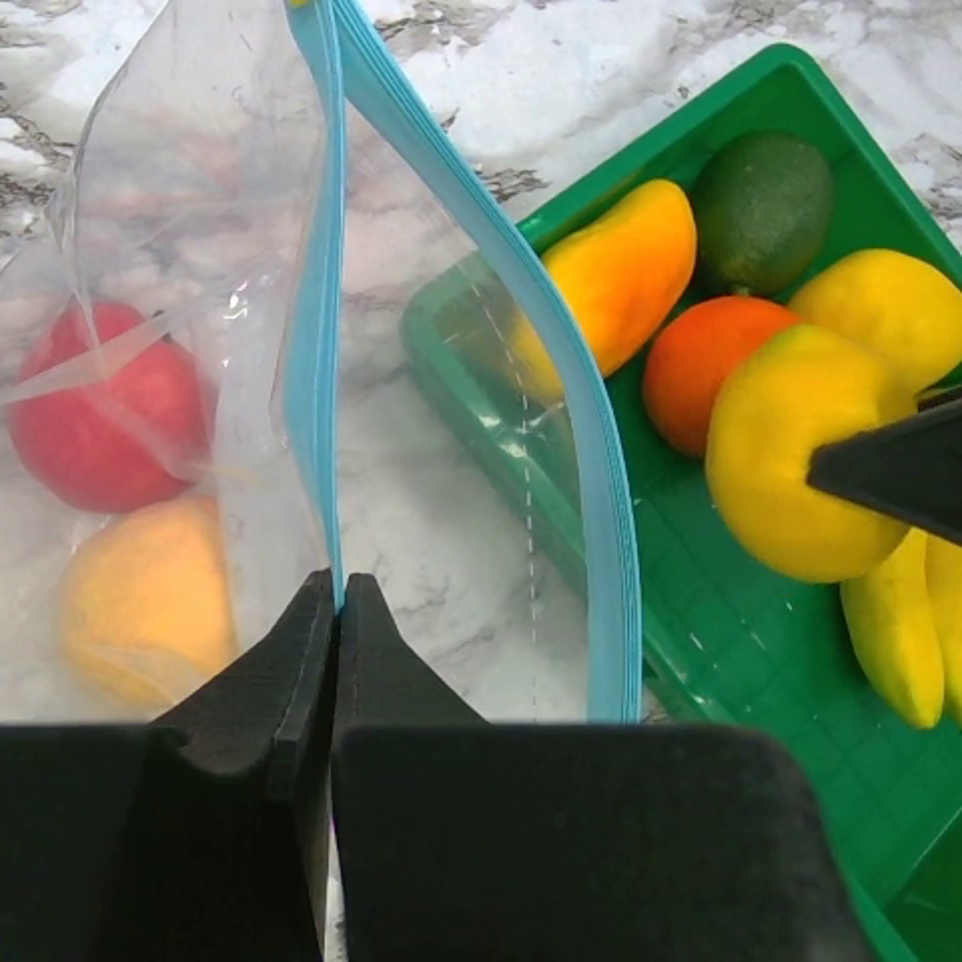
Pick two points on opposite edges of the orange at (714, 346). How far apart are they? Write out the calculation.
Physical span ≈ 6.8 cm
Edges: (657, 427), (750, 297)
Span in pixels = sqrt((750 - 657)^2 + (427 - 297)^2) = 160 px
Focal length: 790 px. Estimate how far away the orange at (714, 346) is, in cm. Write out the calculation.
Depth = focal length * physical span / span in pixels = 790 * 6.8 / 160 = 33.6 cm
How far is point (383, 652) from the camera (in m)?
0.102
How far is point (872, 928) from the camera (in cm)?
30.6
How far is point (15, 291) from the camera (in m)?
0.322
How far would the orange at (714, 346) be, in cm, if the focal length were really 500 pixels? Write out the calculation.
Depth = focal length * physical span / span in pixels = 500 * 6.8 / 160 = 21.2 cm
